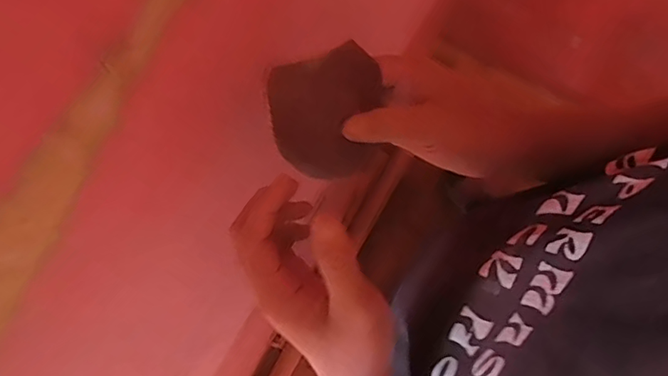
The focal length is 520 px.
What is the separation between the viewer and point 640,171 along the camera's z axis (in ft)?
0.953

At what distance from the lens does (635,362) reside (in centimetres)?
20.4

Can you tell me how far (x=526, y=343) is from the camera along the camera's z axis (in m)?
0.272

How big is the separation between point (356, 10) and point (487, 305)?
136.1cm

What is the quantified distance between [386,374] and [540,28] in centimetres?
122.3

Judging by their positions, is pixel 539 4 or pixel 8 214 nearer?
pixel 8 214

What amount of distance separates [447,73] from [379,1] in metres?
1.227

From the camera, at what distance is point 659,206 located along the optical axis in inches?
9.88

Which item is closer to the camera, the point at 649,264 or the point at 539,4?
the point at 649,264

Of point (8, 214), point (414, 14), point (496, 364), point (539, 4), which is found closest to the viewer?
point (8, 214)

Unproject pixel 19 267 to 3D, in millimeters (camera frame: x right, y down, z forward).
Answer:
(-132, 33, 224)

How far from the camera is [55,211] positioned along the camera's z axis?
8.98 inches

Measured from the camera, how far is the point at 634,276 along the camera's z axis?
0.234 meters

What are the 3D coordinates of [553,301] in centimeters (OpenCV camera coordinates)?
(11.9, 6.1, 28.0)

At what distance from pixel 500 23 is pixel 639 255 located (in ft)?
4.127

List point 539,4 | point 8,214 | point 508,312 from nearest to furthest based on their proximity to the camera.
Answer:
point 8,214 < point 508,312 < point 539,4

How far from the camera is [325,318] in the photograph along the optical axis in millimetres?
320

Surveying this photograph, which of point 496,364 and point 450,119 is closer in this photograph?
point 496,364

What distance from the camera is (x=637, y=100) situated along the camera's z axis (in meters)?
1.329

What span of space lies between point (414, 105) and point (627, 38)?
3.602 ft

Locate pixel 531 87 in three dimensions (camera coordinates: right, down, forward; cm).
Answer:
(58.7, -29.7, 150.2)

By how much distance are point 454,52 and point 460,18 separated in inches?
5.10

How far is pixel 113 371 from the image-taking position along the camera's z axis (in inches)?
17.07
